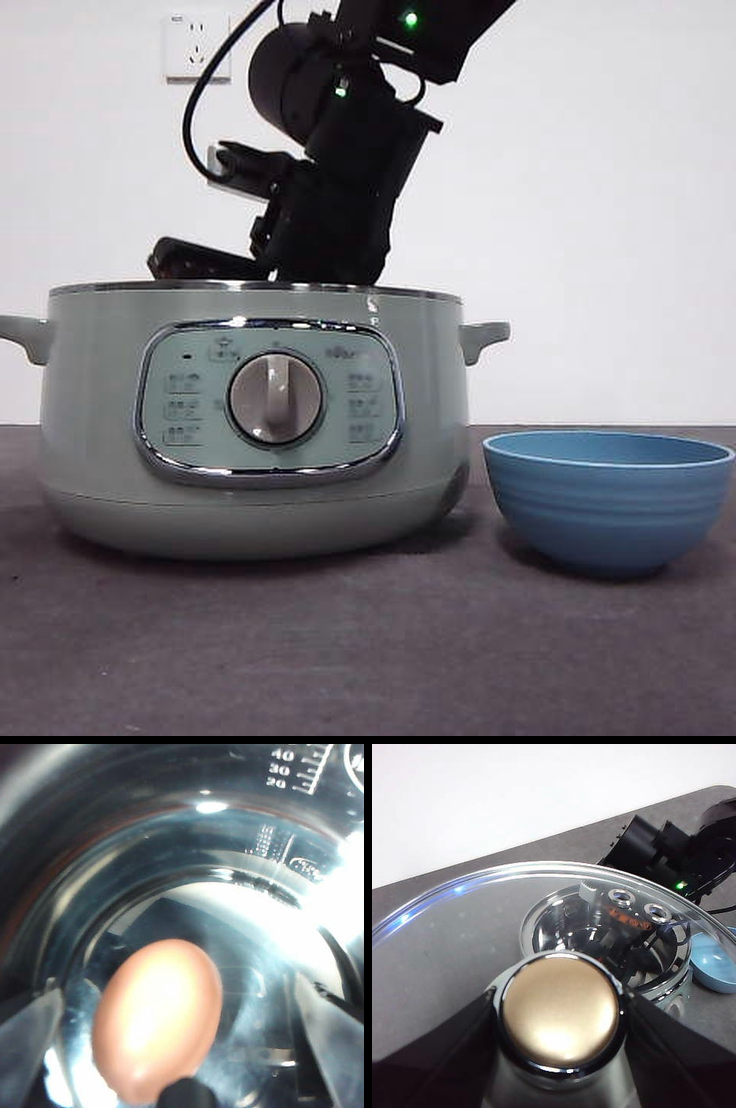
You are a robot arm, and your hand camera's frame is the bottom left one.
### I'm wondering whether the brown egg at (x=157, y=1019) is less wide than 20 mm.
no

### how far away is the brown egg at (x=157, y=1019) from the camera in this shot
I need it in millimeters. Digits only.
107

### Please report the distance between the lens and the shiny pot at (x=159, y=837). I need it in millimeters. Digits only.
142

